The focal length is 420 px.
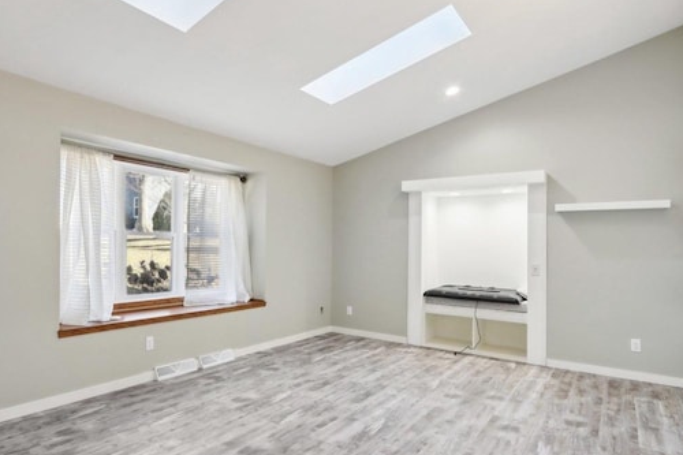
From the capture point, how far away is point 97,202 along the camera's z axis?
11.6ft

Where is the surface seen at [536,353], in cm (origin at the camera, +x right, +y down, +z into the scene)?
(204, 133, 468)

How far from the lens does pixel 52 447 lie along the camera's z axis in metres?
2.42

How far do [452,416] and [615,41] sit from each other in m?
3.74

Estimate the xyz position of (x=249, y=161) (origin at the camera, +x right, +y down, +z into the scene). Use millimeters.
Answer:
(-1083, -758, 4830)

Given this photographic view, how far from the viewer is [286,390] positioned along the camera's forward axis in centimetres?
363

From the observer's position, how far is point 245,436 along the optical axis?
2.71 m

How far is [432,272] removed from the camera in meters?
5.76

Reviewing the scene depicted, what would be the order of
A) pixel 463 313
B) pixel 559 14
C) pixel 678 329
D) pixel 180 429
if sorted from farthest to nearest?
1. pixel 463 313
2. pixel 678 329
3. pixel 559 14
4. pixel 180 429

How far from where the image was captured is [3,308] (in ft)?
9.05

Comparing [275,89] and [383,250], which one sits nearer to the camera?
[275,89]

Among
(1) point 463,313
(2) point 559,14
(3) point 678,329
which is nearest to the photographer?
(2) point 559,14

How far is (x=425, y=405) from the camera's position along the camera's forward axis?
3424 mm

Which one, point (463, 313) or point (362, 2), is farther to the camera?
point (463, 313)

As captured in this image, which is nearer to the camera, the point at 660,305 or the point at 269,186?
the point at 660,305

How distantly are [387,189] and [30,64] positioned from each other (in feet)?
13.4

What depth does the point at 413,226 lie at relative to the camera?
18.1 feet

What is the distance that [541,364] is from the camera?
4659 mm

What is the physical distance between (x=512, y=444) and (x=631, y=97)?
11.6 feet

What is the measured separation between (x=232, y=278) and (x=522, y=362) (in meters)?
3.33

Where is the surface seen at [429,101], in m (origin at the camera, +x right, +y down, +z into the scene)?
(0.93, -1.35, 4.68)

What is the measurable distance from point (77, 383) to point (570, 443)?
11.7 feet

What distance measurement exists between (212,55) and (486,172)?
3.35 m
